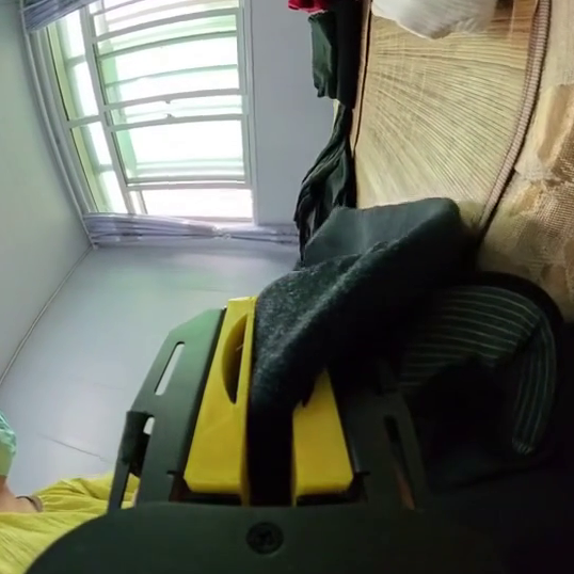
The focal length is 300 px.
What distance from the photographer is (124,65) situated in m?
2.047

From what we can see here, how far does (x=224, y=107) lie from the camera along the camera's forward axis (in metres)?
2.356

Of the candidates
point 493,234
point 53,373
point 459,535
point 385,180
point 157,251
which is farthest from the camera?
point 157,251

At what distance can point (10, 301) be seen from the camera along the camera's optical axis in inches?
88.02

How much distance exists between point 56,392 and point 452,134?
309.4cm

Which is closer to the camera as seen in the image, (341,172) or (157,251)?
(341,172)

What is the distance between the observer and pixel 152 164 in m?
2.867

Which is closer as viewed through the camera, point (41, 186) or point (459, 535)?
point (459, 535)

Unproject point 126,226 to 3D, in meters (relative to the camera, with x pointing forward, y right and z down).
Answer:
(3.219, -1.904, -0.751)

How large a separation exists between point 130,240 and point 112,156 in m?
1.073

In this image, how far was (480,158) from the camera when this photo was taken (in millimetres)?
216

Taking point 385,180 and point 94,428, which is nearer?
point 385,180

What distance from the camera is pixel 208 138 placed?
2.606 m

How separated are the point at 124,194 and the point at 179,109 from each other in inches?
48.21

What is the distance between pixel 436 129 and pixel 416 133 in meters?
0.078

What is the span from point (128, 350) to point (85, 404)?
0.622 meters

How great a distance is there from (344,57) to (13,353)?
3708mm

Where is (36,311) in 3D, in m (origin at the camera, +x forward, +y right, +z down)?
(2.639, -2.827, 0.210)

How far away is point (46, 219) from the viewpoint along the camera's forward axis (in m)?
2.592

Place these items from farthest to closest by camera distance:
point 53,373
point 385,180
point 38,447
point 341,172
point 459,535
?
point 53,373, point 38,447, point 341,172, point 385,180, point 459,535

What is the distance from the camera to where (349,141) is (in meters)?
1.023

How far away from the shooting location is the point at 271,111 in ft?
7.294

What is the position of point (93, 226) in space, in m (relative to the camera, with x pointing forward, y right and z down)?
(3.224, -2.404, -0.799)
